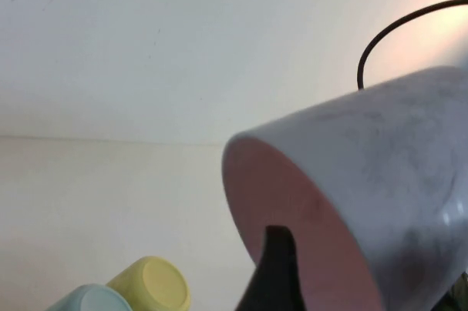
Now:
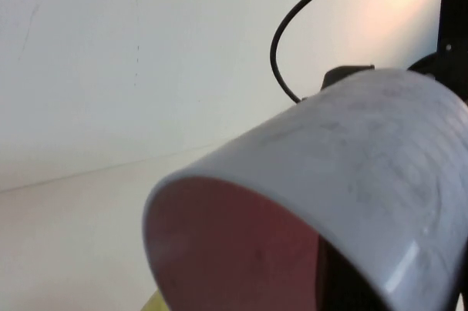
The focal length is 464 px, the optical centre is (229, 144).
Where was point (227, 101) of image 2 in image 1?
[228, 109]
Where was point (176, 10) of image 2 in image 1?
[205, 7]
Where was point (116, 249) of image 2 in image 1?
[88, 224]
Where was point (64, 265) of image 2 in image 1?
[33, 225]
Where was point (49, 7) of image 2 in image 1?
out of view
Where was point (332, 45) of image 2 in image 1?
[340, 82]
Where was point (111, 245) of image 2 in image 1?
[83, 218]
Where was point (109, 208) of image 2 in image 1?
[89, 181]
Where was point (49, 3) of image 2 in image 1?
out of view
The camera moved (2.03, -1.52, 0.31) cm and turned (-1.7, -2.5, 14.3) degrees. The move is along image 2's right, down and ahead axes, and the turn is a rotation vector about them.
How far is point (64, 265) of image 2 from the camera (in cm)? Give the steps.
In image 1: (33, 225)
Lens distortion: small
With the camera's turn undone = (33, 225) rotated by (1.7, 2.5, -14.3) degrees = (81, 252)
Disparity in x = 81 - 64 = 17 px
Pixels from centre = 81 - 229 = -148 px
Depth = (focal length * move right - pixels from centre * move ahead) / disparity = (464 * 2.03 - (-148) * 0.31) / 17 = (941.92 - (-45.88)) / 17 = 987.8 / 17 = 58.1 cm
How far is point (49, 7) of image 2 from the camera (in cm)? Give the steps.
In image 1: out of view, so can't triangulate
Estimated depth: about 52.8 cm
